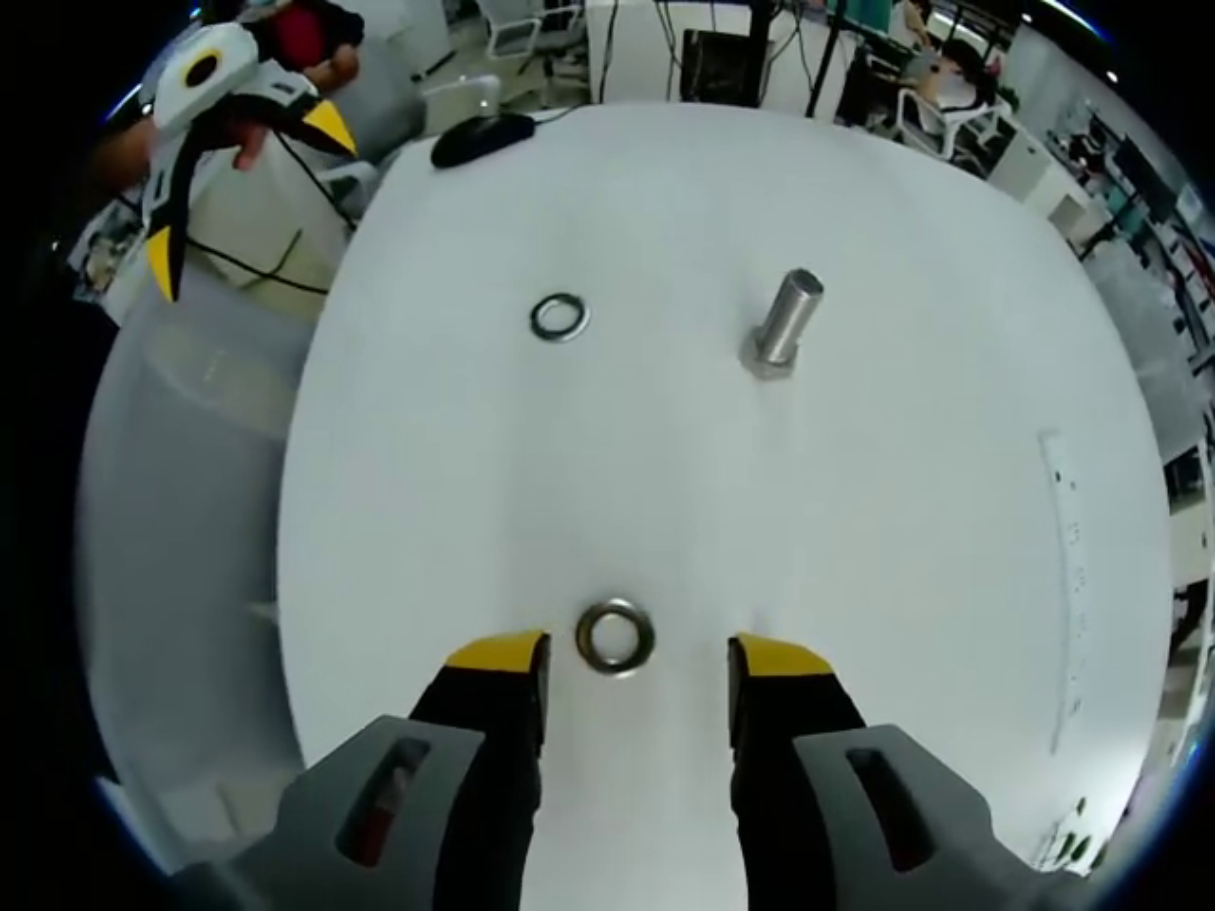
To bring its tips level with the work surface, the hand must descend 4.5 cm.
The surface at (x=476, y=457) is 0.0 cm above the work surface.
